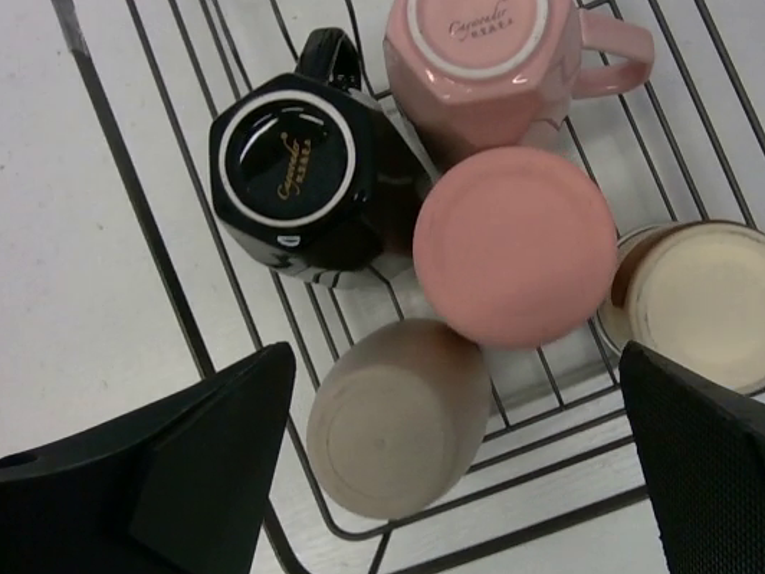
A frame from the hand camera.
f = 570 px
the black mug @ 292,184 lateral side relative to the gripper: left
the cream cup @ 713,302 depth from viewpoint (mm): 203
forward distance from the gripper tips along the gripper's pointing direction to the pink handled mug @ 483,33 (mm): 100
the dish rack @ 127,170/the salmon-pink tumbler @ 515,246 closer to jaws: salmon-pink tumbler
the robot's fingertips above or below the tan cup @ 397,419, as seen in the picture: above
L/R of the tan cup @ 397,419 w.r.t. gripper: left
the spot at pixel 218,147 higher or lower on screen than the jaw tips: higher
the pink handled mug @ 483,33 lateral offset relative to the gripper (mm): right: 10
